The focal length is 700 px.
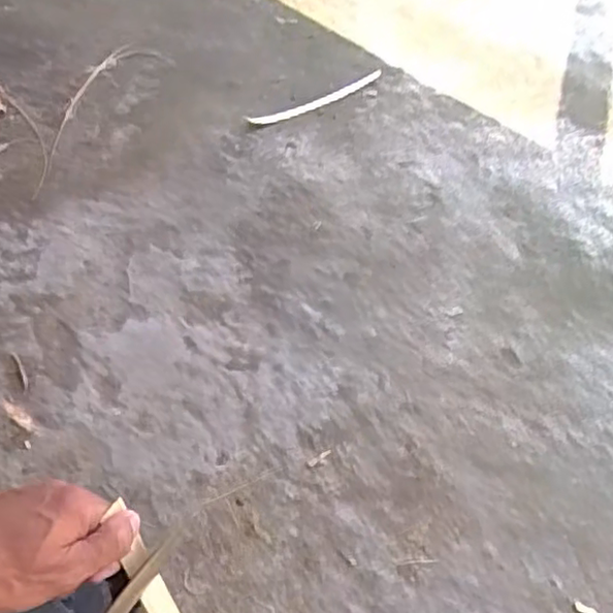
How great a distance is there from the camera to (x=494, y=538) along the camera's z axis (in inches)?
27.99

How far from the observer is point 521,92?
4.251 feet

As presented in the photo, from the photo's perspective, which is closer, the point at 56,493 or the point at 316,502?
the point at 56,493

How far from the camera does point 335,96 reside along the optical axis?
1206 millimetres

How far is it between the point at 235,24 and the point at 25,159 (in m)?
0.517

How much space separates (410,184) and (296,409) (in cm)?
43.7

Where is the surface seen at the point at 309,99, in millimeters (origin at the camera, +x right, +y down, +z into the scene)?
(-4, -323, 1193)

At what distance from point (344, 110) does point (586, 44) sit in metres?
0.526

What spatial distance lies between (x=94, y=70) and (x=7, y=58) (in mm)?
150

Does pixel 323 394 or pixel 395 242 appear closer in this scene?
pixel 323 394

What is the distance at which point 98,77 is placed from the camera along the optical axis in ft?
3.781

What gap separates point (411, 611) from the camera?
0.642 meters

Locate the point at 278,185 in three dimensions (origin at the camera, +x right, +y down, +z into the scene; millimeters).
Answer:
(-46, -169, 1046)

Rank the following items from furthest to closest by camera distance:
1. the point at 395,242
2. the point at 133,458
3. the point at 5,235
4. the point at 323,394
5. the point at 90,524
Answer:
the point at 395,242 > the point at 5,235 > the point at 323,394 > the point at 133,458 > the point at 90,524

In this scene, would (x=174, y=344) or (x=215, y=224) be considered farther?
(x=215, y=224)

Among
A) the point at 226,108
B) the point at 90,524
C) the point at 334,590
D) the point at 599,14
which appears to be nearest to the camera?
the point at 90,524

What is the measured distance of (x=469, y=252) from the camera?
1004 millimetres

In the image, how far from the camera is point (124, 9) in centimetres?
131.6

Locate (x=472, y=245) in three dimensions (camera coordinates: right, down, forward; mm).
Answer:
(219, -76, 1013)

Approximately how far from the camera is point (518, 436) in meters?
0.808

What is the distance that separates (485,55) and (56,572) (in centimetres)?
123.5

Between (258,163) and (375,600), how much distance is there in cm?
66.5

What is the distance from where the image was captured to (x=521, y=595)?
674mm
